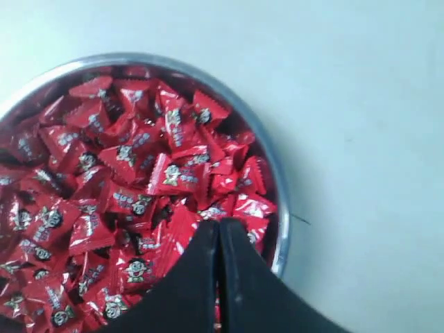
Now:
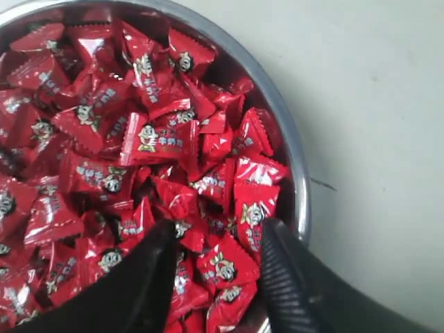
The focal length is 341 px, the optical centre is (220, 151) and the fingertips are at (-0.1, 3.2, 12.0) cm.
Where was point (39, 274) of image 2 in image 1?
[72, 277]
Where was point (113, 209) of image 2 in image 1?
[135, 228]
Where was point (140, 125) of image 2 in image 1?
[166, 164]
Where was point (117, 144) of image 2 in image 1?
[143, 176]
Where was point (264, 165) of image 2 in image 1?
[258, 202]
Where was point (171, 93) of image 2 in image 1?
[192, 140]
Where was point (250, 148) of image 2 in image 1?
[248, 187]
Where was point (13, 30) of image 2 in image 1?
[72, 78]
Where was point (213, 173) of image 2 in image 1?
[217, 204]
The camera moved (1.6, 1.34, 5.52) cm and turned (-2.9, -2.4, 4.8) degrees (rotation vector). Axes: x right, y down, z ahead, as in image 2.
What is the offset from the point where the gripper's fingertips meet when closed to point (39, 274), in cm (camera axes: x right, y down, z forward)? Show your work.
Match in image 1: (72, 277)
Lens distortion: small
Without the rotation = (72, 277) rotated by (2.9, 2.4, -4.8) degrees = (101, 267)
Parallax in x = 101 − 39 = 62 px
Pixels from centre = 101 − 220 = -119 px
Depth = (focal length × move right − pixels from centre × move ahead) ÷ parallax = (341 × 1.6 − (-119) × 5.52) ÷ 62 = (545.6 − (-656.88)) ÷ 62 = 1202.48 ÷ 62 = 19.4 cm
Right of the camera = (x − centre x) × depth ÷ focal length = (39 − 220) × 19.4 ÷ 341 = -10.3 cm
Down from the camera = (y − centre y) × depth ÷ focal length = (274 − 151) × 19.4 ÷ 341 = 7.0 cm
Offset = (right, down, depth) − fingertips = (-10.3, 7.0, 19.4) − (-0.1, 3.2, 12.0) = (-10.2, 3.8, 7.4) cm
Is that point where the fingertips would close? no
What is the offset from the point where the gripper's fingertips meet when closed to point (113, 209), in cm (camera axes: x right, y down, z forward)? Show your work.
Match in image 1: (135, 228)
Lens distortion: small
Without the rotation = (135, 228) rotated by (2.9, 2.4, -4.8) degrees = (157, 216)
Parallax in x = 157 − 113 = 44 px
Pixels from centre = 157 − 220 = -63 px
Depth = (focal length × move right − pixels from centre × move ahead) ÷ parallax = (341 × 1.6 − (-63) × 5.52) ÷ 44 = (545.6 − (-347.76)) ÷ 44 = 893.36 ÷ 44 = 20.3 cm
Right of the camera = (x − centre x) × depth ÷ focal length = (113 − 220) × 20.3 ÷ 341 = -6.4 cm
Down from the camera = (y − centre y) × depth ÷ focal length = (209 − 151) × 20.3 ÷ 341 = 3.5 cm
Offset = (right, down, depth) − fingertips = (-6.4, 3.5, 20.3) − (-0.1, 3.2, 12.0) = (-6.3, 0.3, 8.3) cm
Is that point where the fingertips would close? no
